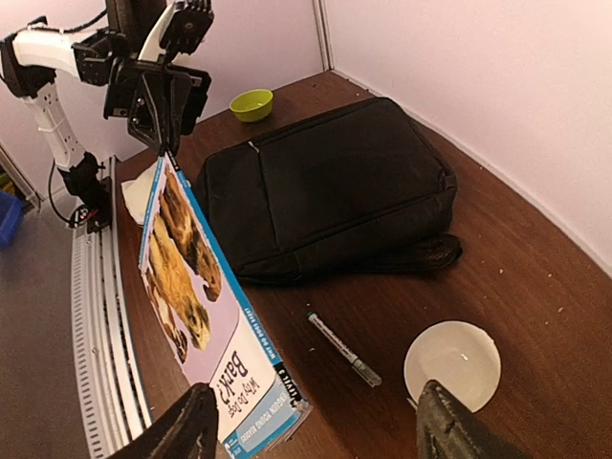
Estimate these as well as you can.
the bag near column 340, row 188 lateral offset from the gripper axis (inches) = 1.7 right
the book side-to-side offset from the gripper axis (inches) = 2.4 left
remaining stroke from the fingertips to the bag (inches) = 16.7
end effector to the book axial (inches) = 3.2
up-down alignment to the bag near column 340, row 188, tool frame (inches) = 2.3 down
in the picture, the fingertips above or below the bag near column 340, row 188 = below
